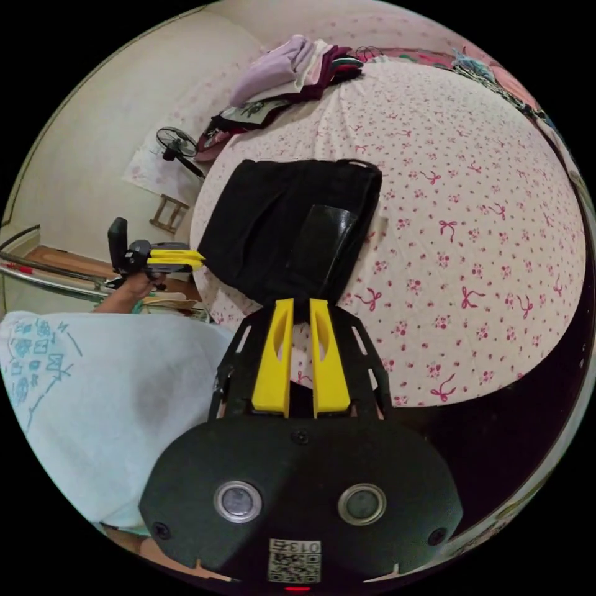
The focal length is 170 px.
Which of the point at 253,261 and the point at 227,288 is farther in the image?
the point at 227,288

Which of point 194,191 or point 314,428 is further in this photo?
point 194,191

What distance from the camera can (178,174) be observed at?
1176 mm

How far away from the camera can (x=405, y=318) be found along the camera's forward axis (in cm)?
18.1

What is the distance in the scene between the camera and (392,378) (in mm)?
179

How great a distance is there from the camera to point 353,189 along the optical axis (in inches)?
7.63

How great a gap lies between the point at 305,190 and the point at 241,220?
14.2 centimetres

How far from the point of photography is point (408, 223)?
188mm

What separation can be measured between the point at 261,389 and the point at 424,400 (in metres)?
0.20

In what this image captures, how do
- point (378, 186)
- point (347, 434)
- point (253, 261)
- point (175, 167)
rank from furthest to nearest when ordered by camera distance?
1. point (175, 167)
2. point (253, 261)
3. point (378, 186)
4. point (347, 434)

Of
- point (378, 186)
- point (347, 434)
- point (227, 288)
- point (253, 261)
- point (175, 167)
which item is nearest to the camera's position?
point (347, 434)

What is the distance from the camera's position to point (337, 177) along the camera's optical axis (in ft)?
0.67

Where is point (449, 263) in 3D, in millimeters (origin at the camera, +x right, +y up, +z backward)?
(178, 46, -159)

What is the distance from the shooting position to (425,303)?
0.17 metres

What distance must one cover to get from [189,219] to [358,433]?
6.038ft

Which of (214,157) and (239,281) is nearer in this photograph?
(239,281)

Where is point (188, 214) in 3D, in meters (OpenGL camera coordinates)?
(-1.076, 0.856, -1.372)

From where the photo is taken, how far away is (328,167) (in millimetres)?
212

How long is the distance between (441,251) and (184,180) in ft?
6.70

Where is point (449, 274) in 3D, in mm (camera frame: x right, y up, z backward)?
(176, 33, -157)

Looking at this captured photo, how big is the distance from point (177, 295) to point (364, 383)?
105.5cm

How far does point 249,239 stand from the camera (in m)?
0.29
